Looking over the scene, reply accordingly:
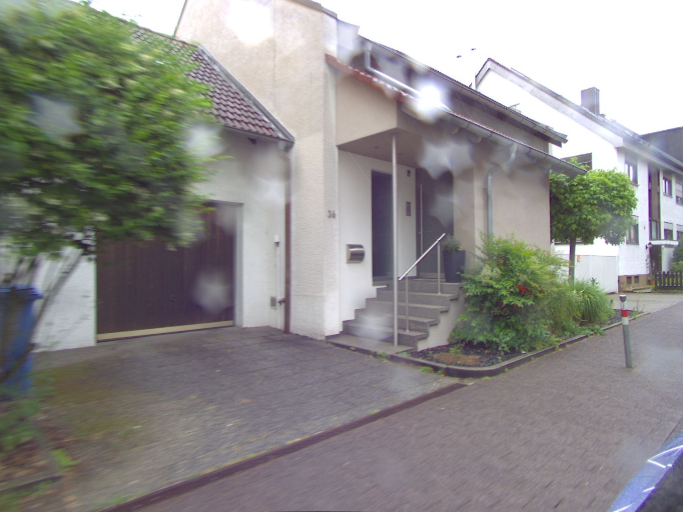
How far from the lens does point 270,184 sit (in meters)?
8.31

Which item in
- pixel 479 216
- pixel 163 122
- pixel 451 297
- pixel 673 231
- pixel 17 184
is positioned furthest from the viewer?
pixel 673 231

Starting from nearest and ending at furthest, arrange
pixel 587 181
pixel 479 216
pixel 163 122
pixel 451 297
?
pixel 163 122 < pixel 451 297 < pixel 479 216 < pixel 587 181

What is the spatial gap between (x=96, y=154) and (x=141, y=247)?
15.8ft

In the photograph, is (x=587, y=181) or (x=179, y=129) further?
(x=587, y=181)

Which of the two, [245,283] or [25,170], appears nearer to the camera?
[25,170]

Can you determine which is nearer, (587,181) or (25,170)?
(25,170)

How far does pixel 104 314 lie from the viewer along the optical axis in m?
6.50

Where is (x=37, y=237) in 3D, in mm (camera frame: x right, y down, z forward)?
(-1783, -104, 2404)

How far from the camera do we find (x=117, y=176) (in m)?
2.68

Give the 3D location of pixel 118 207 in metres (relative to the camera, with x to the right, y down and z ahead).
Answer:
(-1.47, -0.31, 2.72)

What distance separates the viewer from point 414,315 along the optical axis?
7106 millimetres

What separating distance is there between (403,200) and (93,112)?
6916 mm

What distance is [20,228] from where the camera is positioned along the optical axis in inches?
93.3

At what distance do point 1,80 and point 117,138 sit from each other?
614 mm

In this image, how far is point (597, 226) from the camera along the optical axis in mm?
10708

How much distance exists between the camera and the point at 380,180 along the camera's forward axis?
8.16m

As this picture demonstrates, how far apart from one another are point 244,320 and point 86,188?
578cm

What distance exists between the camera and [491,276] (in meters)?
6.87

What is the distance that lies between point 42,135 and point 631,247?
76.1 feet

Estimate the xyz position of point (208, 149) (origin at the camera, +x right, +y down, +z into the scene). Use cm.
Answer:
(-239, -184, 751)

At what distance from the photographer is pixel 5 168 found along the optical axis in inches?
88.6

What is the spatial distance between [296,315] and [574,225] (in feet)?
24.4
